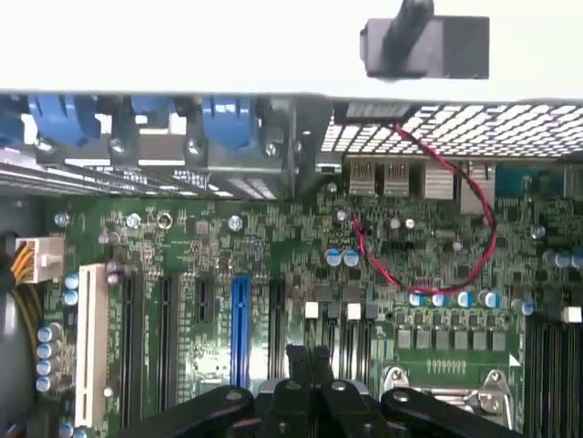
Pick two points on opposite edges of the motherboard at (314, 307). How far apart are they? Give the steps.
True size ≈ 27.8 cm
Opposite edges: (44, 311), (551, 304)
Size in the image = √((551 - 44)² + (311 - 304)²) = 507 px
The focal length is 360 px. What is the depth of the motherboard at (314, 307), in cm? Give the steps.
Distance = focal length · true size / size in the image = 360 · 27.8 / 507 = 19.7 cm
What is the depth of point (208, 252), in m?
0.204
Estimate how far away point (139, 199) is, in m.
0.205
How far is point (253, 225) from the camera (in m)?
0.204
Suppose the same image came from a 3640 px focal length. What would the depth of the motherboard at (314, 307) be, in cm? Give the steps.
Distance = focal length · true size / size in the image = 3640 · 27.8 / 507 = 199.6 cm
